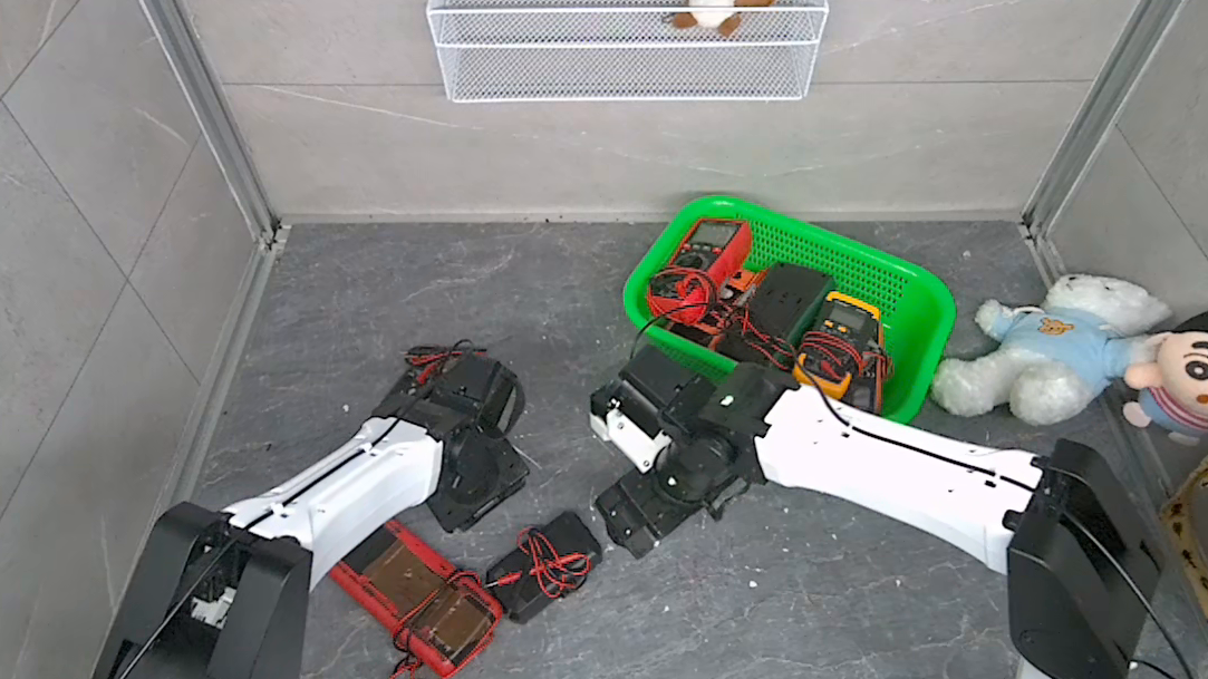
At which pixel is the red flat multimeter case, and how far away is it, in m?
(438, 618), 0.818 m
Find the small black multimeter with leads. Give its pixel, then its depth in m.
(548, 560), 0.855 m
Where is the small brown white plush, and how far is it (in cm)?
(709, 2), 88.4 cm
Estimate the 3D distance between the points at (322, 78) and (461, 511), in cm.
61.4
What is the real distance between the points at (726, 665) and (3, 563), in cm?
69.7
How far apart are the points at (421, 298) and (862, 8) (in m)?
0.69
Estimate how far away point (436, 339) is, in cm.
109.4
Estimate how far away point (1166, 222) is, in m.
1.01
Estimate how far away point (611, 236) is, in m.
1.21
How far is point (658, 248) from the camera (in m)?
1.07
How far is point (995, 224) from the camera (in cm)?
123.9
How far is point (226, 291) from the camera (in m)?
1.20
